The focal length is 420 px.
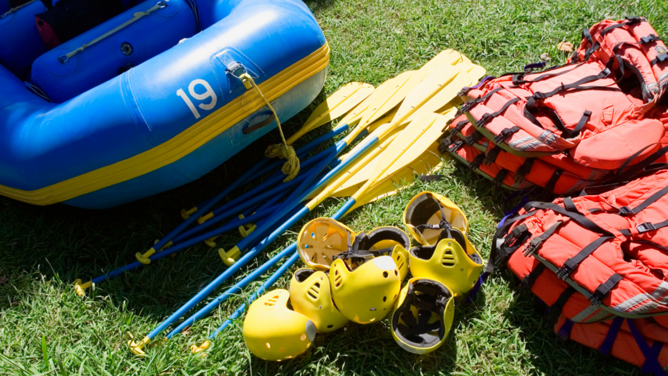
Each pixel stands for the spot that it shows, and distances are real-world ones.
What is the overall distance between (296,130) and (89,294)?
1.67 meters

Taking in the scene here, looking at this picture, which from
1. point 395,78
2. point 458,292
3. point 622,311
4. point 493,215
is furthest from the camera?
point 395,78

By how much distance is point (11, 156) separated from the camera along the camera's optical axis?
88.0 inches

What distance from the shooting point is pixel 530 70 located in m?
2.87

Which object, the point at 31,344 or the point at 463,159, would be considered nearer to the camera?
the point at 31,344

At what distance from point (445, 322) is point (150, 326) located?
1.52 meters

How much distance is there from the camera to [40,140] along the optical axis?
2.21 meters

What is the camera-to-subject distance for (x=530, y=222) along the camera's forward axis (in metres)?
2.16

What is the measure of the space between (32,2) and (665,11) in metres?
4.78

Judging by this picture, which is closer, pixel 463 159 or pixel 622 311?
pixel 622 311

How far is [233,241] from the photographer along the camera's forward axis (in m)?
2.54

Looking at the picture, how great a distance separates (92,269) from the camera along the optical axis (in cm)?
248

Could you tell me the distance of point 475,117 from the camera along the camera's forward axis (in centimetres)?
254

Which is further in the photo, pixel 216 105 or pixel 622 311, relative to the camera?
pixel 216 105

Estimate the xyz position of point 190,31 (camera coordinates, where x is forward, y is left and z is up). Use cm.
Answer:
(293, 99, 109)

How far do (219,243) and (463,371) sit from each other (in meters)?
1.52

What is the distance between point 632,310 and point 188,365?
201cm

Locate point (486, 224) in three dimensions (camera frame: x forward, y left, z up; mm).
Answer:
(2514, -912, -220)

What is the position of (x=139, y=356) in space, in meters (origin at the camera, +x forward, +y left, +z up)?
(2.12, 0.98, -0.84)

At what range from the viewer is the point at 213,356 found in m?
2.10

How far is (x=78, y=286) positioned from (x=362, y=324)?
158 centimetres

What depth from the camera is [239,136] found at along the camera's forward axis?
8.02 ft

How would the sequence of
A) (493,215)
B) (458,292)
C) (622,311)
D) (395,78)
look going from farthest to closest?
1. (395,78)
2. (493,215)
3. (458,292)
4. (622,311)
